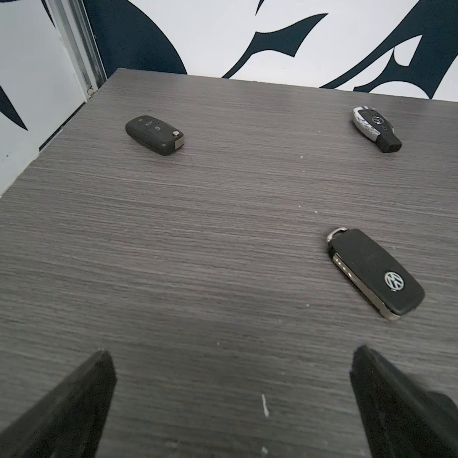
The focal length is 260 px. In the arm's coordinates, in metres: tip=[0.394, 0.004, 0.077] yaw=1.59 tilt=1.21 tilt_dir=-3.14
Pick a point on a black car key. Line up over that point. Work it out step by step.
Black car key: at (374, 272)
Going straight down, the gripper lands at: (225, 400)
Gap right in the picture ≈ 0.103 m
Gap up in the picture ≈ 0.069 m
Picture right, in the arm's axes = (cos(yaw), sin(yaw)) = (cos(1.59), sin(1.59)) = (-0.019, 1.000)
Picture up, in the arm's axes = (-sin(yaw), cos(yaw)) = (-1.000, -0.019)
Move = gap right · picture right + gap up · picture up = 0.103 · (-0.019, 1.000) + 0.069 · (-1.000, -0.019) = (-0.071, 0.102) m
Target = tip + move = (0.394, 0.004) + (-0.071, 0.102) = (0.323, 0.106) m
Distance to move = √((-0.071)² + 0.102²) = 0.124 m
Lined up before moving (within 0.02 m)? 0.124 ≥ 0.02, so no
